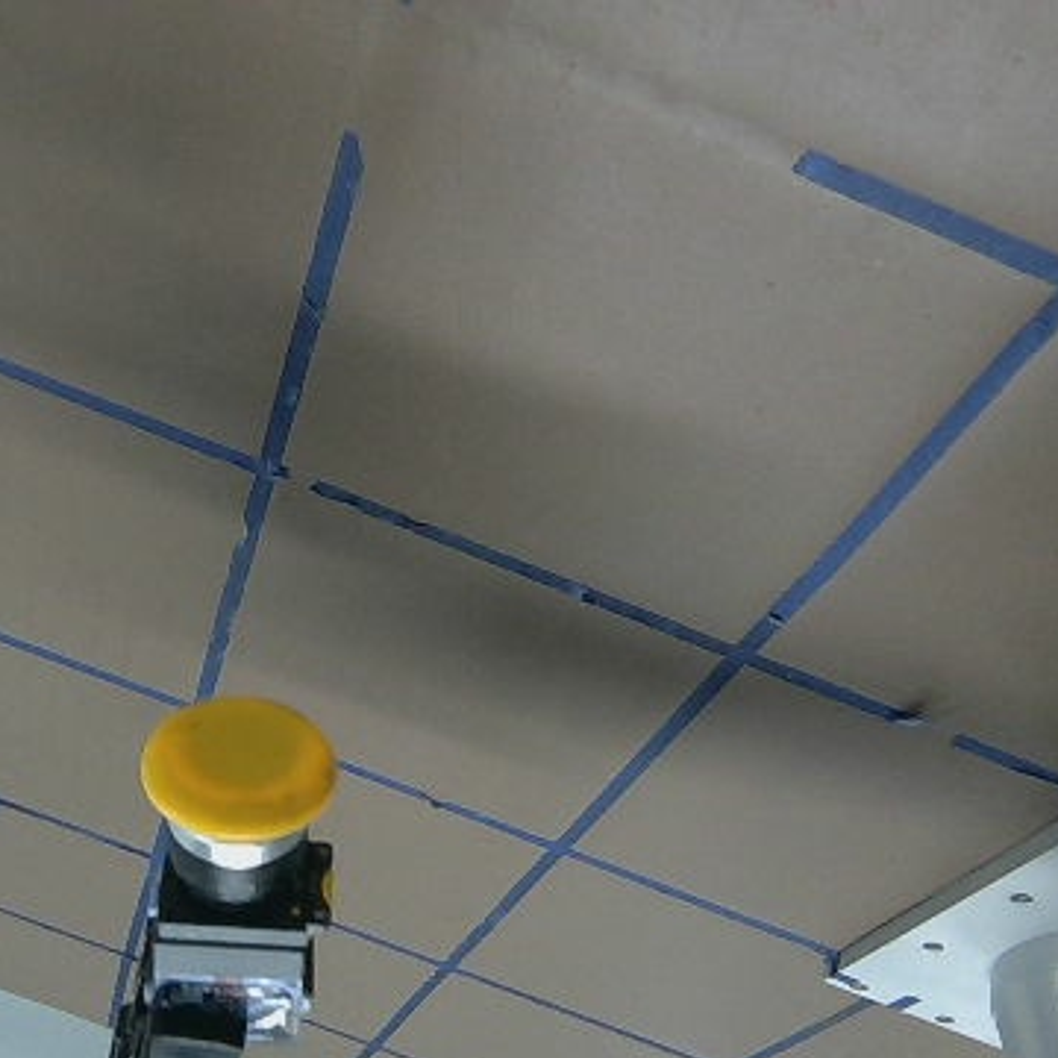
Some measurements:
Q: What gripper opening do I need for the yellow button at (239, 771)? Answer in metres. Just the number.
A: 0.047
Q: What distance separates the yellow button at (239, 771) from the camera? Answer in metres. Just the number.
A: 0.331
